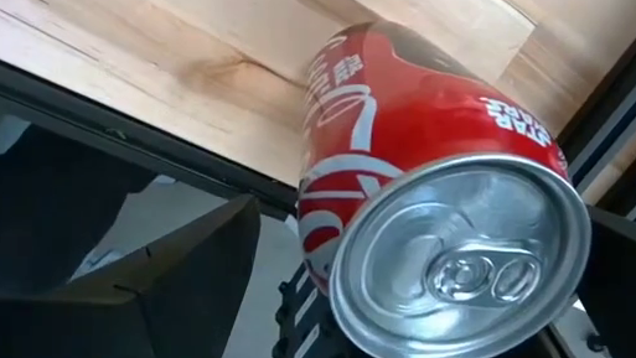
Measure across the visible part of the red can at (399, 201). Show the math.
Physical span ≈ 5.7 cm
Edge pixels: (303, 244), (550, 134)
Span in the image = √((550 − 303)² + (244 − 134)²) = 270 px
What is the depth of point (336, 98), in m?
0.104
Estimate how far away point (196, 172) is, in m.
0.197
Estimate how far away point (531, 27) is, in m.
0.193
